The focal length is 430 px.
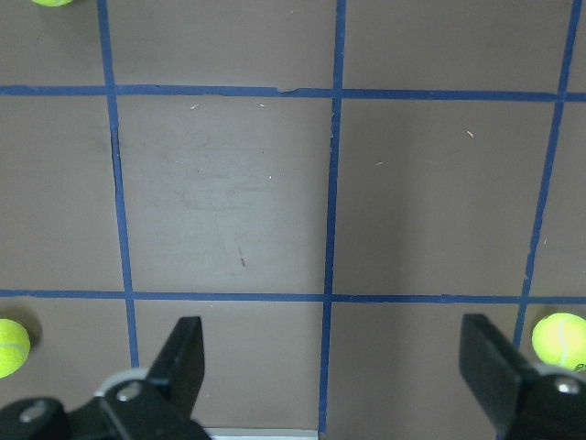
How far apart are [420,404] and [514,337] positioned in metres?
0.148

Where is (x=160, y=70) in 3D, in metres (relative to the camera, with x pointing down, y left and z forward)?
(-0.155, 0.147, 0.448)

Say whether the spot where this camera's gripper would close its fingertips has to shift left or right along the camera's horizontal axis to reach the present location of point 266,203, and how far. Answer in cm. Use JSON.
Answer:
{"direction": "left", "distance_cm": 5.0}

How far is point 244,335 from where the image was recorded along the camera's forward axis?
1.747ft

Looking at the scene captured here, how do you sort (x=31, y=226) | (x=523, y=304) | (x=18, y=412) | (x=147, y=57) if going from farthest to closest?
(x=523, y=304) > (x=31, y=226) > (x=147, y=57) > (x=18, y=412)

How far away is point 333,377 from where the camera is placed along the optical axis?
1.804 feet

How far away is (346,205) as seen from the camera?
1.605 ft

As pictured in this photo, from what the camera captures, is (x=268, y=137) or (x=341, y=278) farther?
(x=341, y=278)

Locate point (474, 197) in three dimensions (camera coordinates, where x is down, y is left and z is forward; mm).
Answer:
(-24, -198, 488)

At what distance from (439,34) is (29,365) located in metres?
0.624

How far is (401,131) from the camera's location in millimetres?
467

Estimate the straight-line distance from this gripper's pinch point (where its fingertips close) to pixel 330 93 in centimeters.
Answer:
34.3

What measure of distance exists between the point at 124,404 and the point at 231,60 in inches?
16.09

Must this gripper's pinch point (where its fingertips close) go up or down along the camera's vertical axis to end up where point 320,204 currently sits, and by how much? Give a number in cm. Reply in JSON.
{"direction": "up", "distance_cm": 5.4}

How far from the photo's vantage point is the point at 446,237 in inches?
19.71

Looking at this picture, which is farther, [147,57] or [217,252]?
[217,252]

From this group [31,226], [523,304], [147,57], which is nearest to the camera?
[147,57]

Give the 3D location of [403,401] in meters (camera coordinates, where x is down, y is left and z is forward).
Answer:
(0.241, -0.135, 0.561)

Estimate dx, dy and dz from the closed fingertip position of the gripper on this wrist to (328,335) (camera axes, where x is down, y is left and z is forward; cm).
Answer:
(10.7, -2.3, 37.4)

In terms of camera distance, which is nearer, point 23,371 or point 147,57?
point 147,57

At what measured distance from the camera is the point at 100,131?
464 mm

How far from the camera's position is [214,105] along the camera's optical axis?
0.458 meters

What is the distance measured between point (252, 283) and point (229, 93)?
0.720ft

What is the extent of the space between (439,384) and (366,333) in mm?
124

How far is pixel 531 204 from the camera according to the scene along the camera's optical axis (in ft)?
1.610

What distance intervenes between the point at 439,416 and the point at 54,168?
565 mm

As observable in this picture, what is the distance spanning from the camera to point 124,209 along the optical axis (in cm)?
48.8
